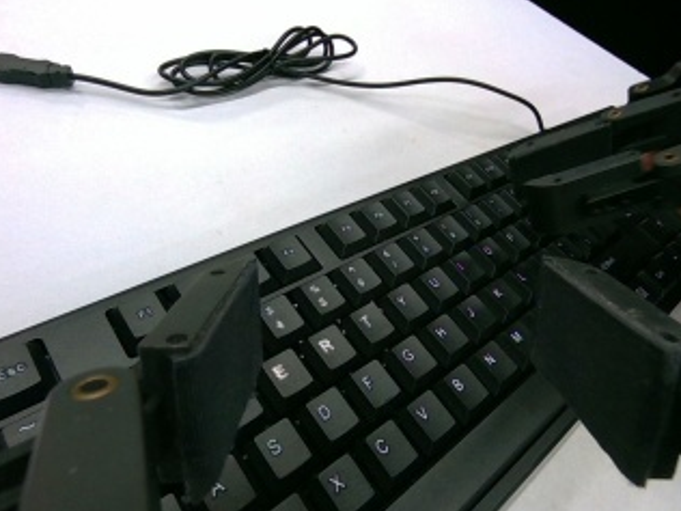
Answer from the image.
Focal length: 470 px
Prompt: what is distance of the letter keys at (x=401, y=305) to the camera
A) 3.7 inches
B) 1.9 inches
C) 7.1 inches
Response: C) 7.1 inches

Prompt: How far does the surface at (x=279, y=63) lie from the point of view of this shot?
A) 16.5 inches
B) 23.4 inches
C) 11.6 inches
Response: C) 11.6 inches

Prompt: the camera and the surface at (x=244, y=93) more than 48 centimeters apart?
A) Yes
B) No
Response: B) No

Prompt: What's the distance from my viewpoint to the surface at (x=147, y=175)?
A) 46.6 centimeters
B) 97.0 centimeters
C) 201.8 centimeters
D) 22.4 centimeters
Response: D) 22.4 centimeters

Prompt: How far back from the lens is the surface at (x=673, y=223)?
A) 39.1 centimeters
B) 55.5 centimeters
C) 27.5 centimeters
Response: C) 27.5 centimeters

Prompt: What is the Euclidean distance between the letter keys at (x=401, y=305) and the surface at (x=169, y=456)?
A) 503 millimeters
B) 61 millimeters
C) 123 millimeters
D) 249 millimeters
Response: C) 123 millimeters

